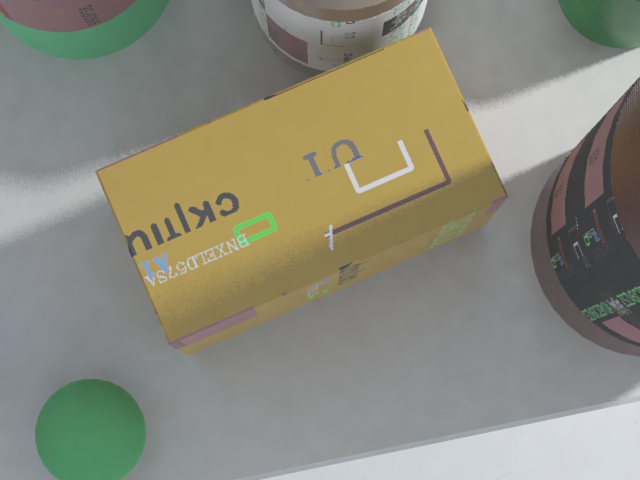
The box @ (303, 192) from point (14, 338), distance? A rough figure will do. 14 cm
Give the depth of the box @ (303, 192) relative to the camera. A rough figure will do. 48 cm
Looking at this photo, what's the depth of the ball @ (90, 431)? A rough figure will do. 51 cm
